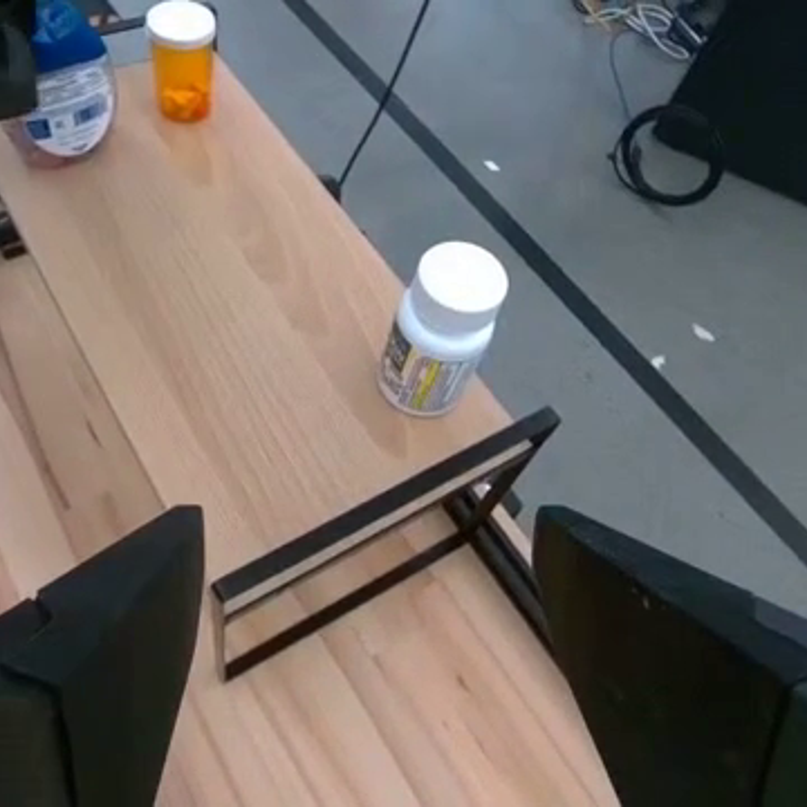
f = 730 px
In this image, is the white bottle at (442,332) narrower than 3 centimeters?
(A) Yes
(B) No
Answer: B
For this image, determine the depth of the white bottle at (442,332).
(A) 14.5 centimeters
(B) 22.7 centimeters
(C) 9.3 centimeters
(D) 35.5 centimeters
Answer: D
